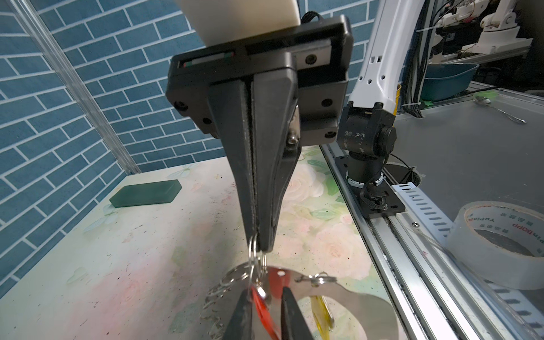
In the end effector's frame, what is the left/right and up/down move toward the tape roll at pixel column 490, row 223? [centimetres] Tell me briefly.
Go 32.2 centimetres right and 7.6 centimetres down.
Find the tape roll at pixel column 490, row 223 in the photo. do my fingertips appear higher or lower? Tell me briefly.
The fingertips are lower in the photo.
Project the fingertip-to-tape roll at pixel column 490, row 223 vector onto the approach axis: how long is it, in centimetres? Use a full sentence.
In the gripper's forward direction, the gap from the tips to the tape roll at pixel column 490, row 223 measures 15.4 centimetres.
